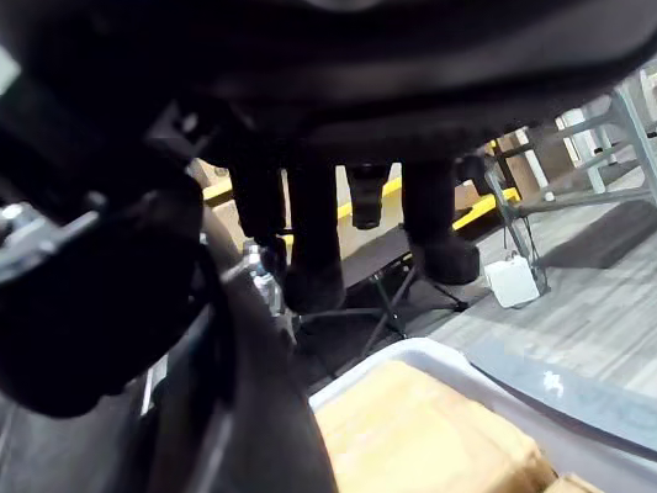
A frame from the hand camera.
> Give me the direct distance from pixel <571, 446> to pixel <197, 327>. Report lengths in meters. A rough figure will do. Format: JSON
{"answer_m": 0.20}
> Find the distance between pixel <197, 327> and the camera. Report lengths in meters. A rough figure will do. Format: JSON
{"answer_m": 0.08}
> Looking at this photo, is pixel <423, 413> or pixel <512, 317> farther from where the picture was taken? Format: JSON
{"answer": "pixel <512, 317>"}
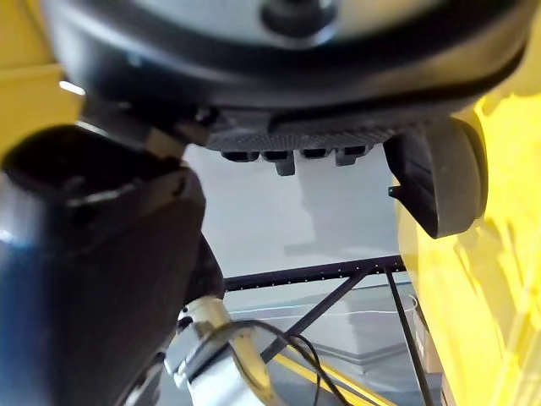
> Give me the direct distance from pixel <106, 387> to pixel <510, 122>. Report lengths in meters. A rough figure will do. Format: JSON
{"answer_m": 0.26}
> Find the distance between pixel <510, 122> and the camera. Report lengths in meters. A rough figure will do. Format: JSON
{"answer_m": 0.18}
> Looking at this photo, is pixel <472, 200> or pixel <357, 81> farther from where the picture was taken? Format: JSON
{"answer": "pixel <472, 200>"}
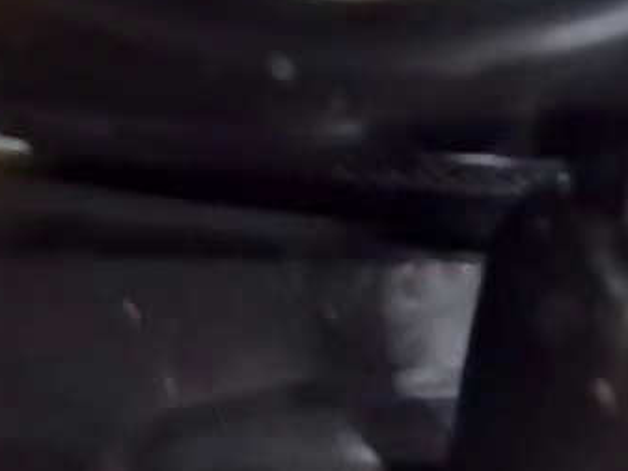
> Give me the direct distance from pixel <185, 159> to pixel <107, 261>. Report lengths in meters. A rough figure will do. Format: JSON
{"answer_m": 0.02}
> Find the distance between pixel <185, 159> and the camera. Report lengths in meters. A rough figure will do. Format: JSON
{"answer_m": 0.05}
